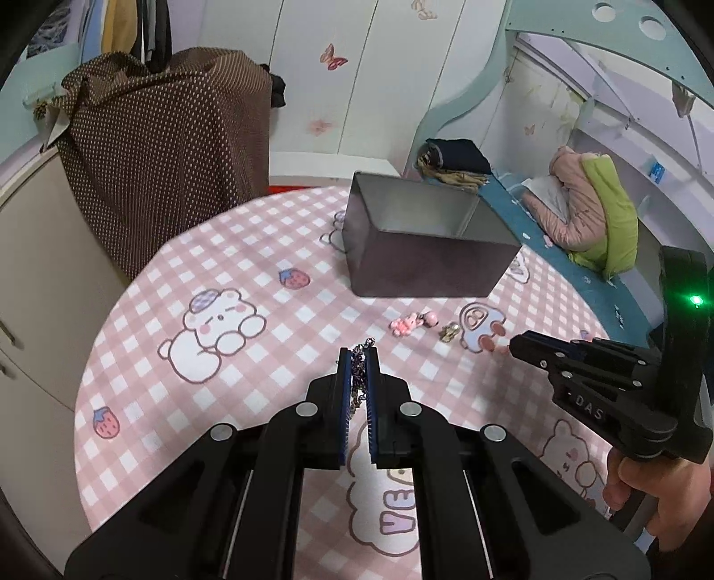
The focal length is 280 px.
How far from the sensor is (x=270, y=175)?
0.977 metres

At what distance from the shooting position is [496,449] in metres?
0.052

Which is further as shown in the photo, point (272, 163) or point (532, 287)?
point (272, 163)

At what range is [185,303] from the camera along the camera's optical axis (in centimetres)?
18.1

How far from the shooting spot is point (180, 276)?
0.197 m

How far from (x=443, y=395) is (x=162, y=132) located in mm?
642

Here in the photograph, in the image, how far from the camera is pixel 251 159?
2.277ft

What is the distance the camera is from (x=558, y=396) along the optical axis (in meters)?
0.111

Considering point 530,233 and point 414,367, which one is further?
point 530,233

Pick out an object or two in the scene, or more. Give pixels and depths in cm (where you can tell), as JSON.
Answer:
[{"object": "pink checked tablecloth", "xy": [268, 250], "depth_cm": 23.9}, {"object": "brown dotted cloth", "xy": [170, 147], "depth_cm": 41.7}, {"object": "silver chain", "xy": [357, 379]}, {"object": "grey open box", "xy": [424, 241], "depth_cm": 18.6}]

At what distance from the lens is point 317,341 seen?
0.614 ft

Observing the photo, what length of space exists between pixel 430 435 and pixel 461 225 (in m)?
0.279

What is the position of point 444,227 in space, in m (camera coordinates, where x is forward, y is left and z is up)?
(0.297, -0.099, 0.068)

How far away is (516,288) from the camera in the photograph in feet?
0.910

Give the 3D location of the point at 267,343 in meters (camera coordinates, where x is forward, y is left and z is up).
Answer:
(0.177, 0.061, -0.039)

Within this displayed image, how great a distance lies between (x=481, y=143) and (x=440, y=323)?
1520 mm

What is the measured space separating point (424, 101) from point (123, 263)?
143.4 cm

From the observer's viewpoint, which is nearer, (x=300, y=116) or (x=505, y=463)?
(x=505, y=463)
